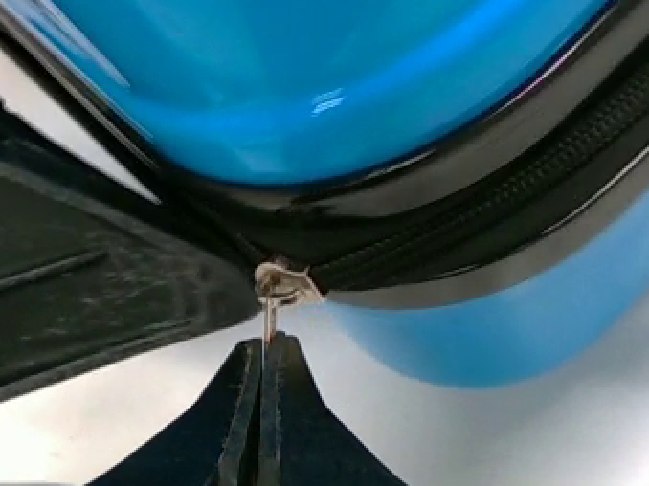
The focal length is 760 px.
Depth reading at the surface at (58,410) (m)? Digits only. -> 0.310
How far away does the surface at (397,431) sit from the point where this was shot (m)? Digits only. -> 0.249
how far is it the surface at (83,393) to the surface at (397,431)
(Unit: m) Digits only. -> 0.138
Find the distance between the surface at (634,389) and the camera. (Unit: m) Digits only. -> 0.228
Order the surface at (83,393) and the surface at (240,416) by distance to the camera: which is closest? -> surface at (240,416)
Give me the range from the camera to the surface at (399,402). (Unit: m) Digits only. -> 0.254
